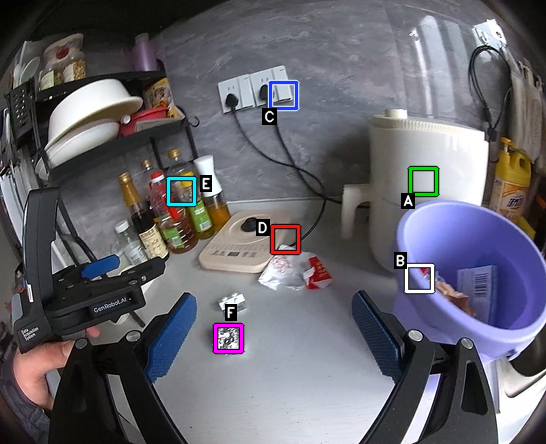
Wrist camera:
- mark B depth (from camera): 0.11 m
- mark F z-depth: 0.25 m
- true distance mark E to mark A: 0.51 m
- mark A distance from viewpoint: 0.21 m
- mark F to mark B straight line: 0.24 m
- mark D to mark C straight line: 0.33 m
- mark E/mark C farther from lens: Mark E
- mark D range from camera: 0.47 m
